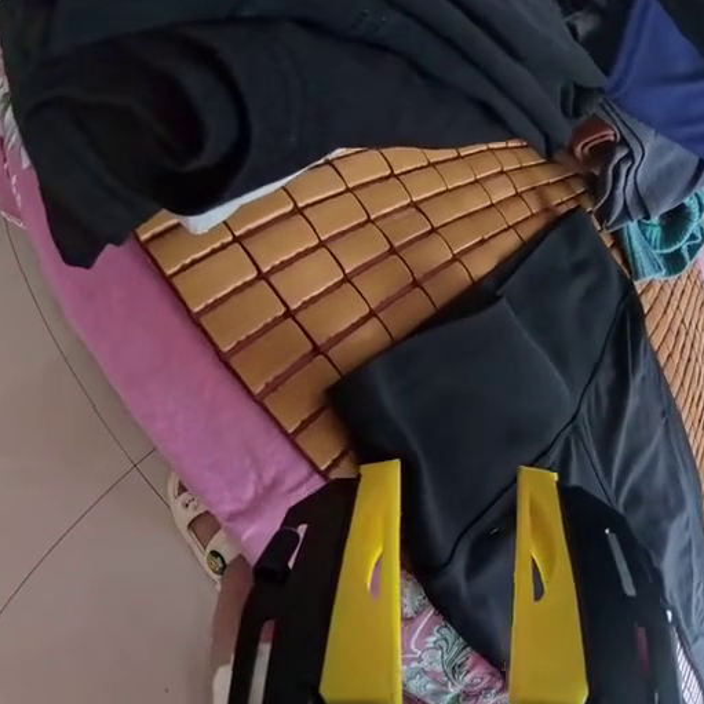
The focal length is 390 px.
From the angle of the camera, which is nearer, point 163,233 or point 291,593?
point 291,593

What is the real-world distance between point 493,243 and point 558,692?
305 mm

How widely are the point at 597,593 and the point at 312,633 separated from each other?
0.060 m

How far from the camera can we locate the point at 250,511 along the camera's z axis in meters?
0.196

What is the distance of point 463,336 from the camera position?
242 millimetres

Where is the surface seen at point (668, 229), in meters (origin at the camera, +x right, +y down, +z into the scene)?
(0.385, -0.192, 0.391)

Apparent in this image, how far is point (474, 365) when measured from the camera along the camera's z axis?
24.0 cm

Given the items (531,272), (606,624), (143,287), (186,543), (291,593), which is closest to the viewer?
(606,624)

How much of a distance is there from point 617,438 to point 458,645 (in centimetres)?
22.7

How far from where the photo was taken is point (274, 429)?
0.203 meters

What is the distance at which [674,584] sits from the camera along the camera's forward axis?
0.292 meters

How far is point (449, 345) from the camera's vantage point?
0.237 meters

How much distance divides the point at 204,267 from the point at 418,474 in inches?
6.25

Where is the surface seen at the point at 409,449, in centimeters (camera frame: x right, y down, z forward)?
(3.1, 5.2, 20.5)

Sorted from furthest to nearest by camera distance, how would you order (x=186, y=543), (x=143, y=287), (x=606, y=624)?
(x=186, y=543), (x=143, y=287), (x=606, y=624)

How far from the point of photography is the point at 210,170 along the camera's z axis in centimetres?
9.6

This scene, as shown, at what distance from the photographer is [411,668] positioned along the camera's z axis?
0.181m

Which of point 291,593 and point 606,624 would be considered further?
point 291,593

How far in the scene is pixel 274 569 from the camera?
79 mm

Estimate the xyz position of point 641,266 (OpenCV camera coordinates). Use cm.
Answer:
(33.8, -12.9, 39.1)

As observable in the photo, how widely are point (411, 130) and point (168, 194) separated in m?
0.101

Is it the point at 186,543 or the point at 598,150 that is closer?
the point at 598,150
